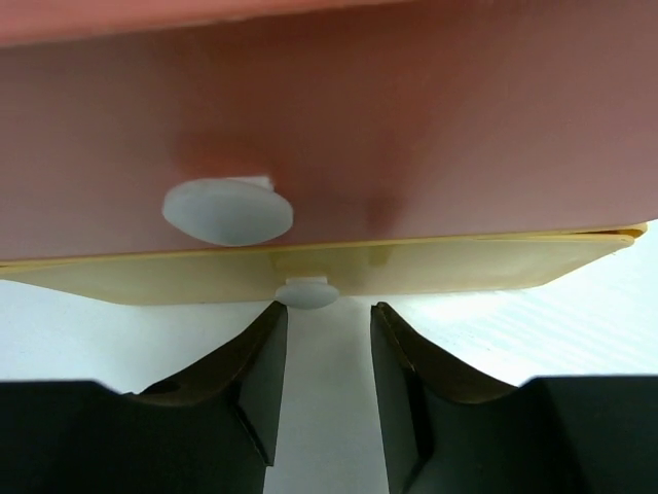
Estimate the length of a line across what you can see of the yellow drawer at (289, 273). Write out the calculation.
Real size ≈ 18.4 cm
Opposite edges: (45, 287), (607, 255)
Apparent size = √((607 - 45)² + (287 - 255)²) = 563 px
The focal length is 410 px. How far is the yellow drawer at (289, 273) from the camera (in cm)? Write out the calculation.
Depth = focal length · real size / apparent size = 410 · 18.4 / 563 = 13.4 cm
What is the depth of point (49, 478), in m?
0.030
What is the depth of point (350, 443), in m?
0.160
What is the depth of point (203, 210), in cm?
7.4
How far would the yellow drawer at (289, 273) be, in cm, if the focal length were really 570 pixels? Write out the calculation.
Depth = focal length · real size / apparent size = 570 · 18.4 / 563 = 18.6 cm
